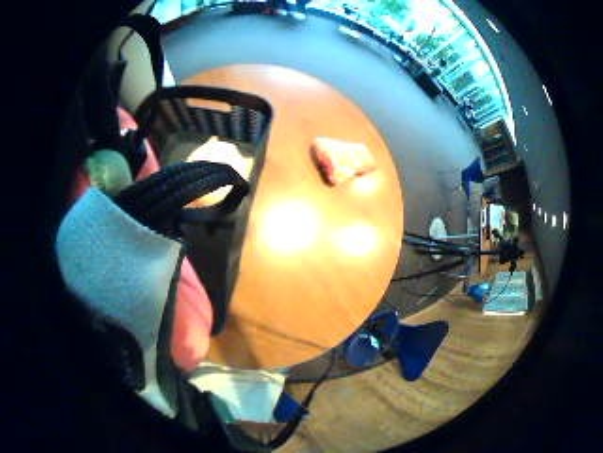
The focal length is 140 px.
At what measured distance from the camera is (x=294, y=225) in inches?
12.31

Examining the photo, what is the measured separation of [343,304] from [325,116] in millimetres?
518

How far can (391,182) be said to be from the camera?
38.9 centimetres

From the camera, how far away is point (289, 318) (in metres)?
0.292

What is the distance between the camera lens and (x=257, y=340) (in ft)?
0.873

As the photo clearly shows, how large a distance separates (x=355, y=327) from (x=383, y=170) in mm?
469

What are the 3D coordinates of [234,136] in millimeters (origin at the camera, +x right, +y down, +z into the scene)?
(-157, -179, 265)

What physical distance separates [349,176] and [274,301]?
1.066 ft

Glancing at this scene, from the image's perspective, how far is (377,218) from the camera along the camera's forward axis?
0.365 meters

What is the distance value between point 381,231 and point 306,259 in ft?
0.733

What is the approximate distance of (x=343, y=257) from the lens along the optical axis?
13.12 inches

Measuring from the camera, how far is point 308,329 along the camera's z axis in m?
0.298

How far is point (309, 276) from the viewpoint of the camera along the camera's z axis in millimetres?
312

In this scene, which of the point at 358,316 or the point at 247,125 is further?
the point at 358,316

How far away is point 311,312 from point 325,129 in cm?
47.3

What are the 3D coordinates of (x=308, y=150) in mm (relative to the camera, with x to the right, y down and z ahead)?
(5, -168, 331)

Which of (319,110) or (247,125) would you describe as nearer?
(247,125)

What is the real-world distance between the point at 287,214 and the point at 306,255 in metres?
0.102

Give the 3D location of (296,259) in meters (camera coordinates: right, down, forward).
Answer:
(-0.021, 0.092, 0.308)

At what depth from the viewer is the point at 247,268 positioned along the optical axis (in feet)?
0.917
